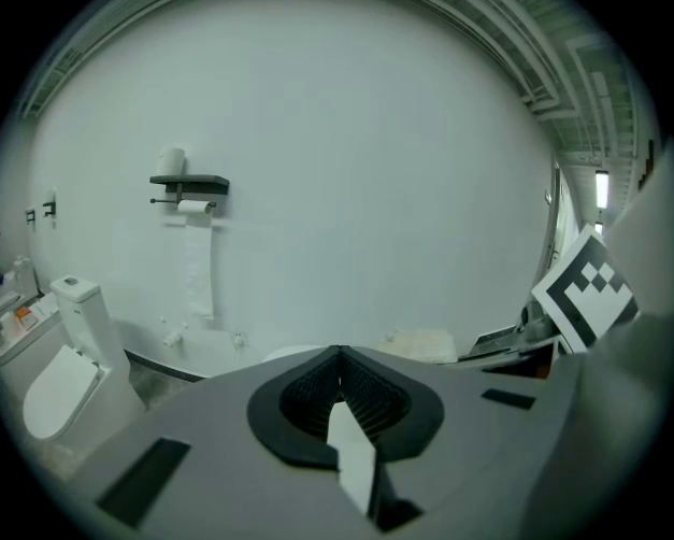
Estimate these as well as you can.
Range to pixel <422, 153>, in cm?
52.1 cm
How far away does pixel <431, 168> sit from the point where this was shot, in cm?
54.4 cm
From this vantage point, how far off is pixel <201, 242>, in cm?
44.2 cm
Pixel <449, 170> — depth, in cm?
55.6 cm
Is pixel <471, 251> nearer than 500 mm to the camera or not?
No
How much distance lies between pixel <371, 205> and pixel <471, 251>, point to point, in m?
0.601 m
